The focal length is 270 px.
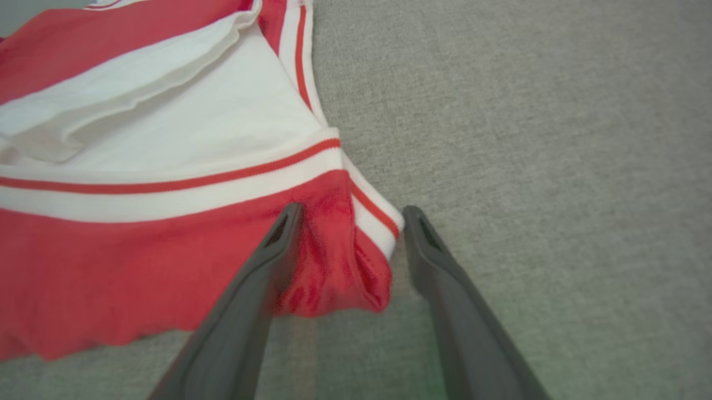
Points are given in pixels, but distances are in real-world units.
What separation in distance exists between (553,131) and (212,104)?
14.2 cm

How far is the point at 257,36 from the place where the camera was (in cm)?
13.9

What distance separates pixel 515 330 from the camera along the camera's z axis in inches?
3.07

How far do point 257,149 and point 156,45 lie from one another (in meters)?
0.092

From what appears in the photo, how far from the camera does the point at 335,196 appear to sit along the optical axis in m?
0.098

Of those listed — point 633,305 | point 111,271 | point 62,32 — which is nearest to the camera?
point 633,305

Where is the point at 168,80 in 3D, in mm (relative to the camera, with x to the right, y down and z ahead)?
(-86, -54, 124)

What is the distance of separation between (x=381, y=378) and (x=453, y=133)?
0.088m

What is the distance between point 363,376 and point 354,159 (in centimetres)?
7.3

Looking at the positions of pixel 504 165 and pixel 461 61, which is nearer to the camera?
pixel 504 165

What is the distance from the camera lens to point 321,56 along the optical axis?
5.28 inches

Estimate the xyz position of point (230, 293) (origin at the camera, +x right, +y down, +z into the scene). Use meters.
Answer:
(-0.031, 0.025, 0.068)

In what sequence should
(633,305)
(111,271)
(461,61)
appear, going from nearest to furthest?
(633,305), (111,271), (461,61)

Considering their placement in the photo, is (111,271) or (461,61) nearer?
(111,271)

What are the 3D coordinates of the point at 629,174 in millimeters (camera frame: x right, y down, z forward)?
(97, -8, 91)

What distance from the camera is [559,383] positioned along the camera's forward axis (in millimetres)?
72

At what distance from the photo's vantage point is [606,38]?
0.118 metres

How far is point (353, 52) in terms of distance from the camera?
0.132 meters

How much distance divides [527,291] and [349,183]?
2.62 inches

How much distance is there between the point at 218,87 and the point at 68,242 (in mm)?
88

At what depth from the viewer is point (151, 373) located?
8.6 centimetres

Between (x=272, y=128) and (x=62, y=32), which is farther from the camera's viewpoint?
(x=62, y=32)

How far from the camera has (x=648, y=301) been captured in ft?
0.249
